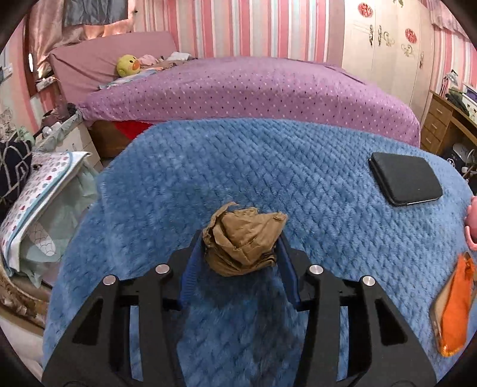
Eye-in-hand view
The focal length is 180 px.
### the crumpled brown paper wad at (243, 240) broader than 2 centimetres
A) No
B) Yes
B

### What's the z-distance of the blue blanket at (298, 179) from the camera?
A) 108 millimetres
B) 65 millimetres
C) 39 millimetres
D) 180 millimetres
D

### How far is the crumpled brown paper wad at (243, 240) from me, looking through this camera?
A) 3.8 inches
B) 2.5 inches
A

